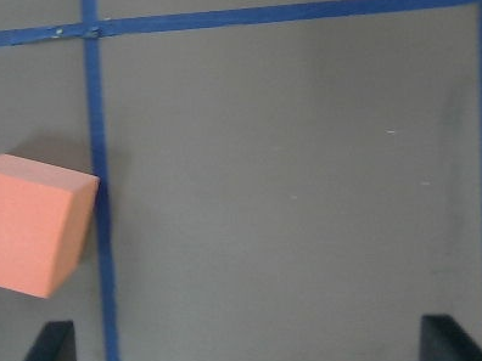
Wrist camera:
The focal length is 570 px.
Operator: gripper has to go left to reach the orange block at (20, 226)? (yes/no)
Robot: yes
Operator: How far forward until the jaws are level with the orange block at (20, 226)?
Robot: about 13.8 cm
